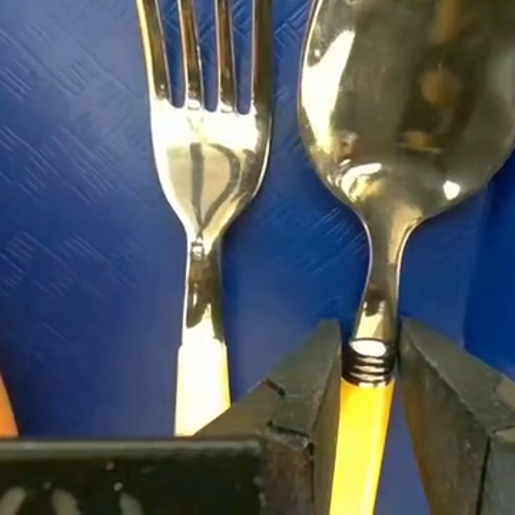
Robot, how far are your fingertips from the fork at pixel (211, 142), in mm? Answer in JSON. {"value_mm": 56}
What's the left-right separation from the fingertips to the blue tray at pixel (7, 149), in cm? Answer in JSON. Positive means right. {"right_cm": -7.7}
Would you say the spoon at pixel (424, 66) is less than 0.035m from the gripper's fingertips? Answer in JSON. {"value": false}
